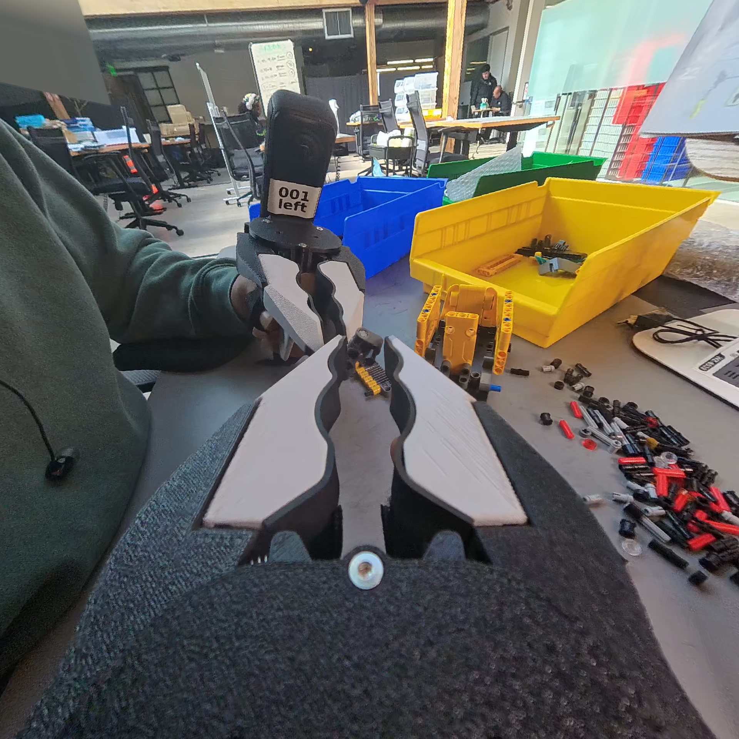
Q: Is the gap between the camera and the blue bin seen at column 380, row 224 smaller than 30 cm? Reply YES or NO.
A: NO
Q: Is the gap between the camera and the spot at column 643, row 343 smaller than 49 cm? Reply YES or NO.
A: YES
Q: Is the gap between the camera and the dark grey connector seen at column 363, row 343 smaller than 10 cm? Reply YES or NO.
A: NO
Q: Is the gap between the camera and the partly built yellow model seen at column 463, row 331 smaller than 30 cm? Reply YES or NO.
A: YES
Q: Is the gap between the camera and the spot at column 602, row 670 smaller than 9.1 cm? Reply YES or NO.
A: YES
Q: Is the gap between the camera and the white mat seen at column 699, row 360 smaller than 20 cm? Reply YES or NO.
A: NO
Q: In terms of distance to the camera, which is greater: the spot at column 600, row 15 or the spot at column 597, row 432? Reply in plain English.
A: Probably the spot at column 600, row 15.
